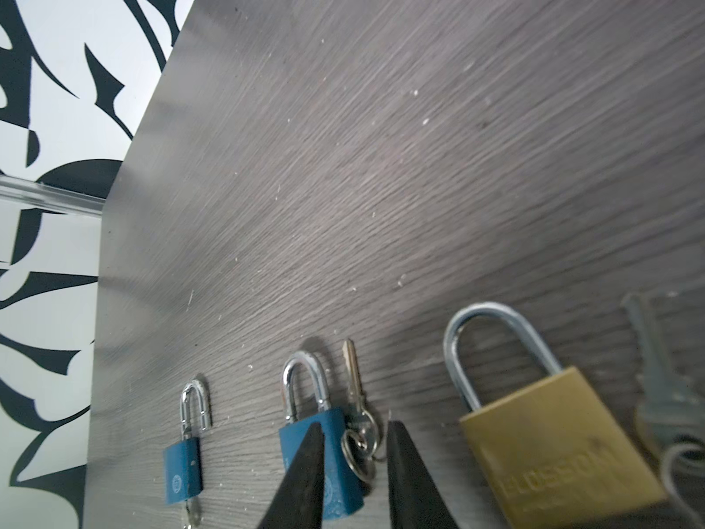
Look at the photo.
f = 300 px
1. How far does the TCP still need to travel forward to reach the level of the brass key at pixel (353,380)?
Approximately 3.1 centimeters.
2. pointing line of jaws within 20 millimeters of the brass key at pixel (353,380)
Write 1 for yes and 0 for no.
1
